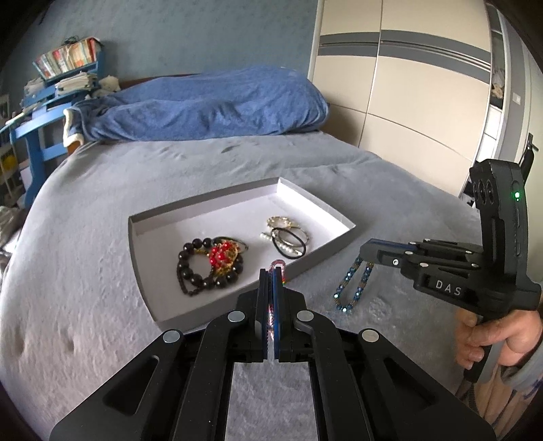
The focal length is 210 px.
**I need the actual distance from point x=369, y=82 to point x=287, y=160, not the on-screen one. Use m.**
roughly 1.286 metres

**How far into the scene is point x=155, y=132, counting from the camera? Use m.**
roughly 0.773 metres

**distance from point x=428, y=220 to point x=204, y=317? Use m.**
roughly 0.529 metres

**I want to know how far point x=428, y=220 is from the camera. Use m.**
roughly 0.421 metres

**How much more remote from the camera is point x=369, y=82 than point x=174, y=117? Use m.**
roughly 0.421 metres

